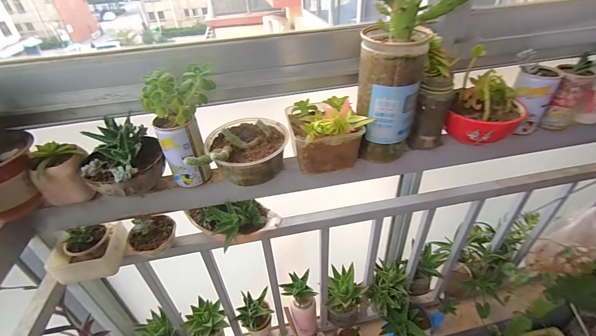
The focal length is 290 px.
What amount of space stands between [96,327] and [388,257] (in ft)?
2.583

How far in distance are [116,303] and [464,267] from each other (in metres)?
0.984

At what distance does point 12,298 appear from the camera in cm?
53.8

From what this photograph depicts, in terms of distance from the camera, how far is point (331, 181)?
1.797 ft

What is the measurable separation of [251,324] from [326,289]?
22.4 centimetres

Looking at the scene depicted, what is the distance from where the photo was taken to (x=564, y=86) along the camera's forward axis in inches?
21.07

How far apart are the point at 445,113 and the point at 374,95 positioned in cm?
17.2

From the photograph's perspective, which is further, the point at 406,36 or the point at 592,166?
the point at 592,166

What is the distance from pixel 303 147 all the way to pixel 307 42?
611 mm

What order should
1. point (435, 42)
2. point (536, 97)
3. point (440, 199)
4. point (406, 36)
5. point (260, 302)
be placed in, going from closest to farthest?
1. point (406, 36)
2. point (435, 42)
3. point (536, 97)
4. point (440, 199)
5. point (260, 302)

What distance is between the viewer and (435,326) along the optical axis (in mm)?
952

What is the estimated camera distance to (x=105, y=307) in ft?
2.300

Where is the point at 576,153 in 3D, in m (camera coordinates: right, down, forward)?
(0.888, -0.048, 0.932)

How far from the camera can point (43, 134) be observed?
0.476 meters

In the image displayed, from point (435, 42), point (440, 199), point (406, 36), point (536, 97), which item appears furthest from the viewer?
point (440, 199)

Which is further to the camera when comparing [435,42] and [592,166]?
[592,166]

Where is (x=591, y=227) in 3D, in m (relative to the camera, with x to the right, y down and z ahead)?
(0.800, 0.161, 0.796)

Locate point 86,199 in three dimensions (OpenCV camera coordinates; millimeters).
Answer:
(-350, 52, 484)

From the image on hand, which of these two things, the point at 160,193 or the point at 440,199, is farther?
the point at 440,199

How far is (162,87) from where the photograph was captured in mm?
393

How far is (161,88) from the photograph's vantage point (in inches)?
15.48

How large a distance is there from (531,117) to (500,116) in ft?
0.259

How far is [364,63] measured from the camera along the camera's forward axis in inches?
17.69
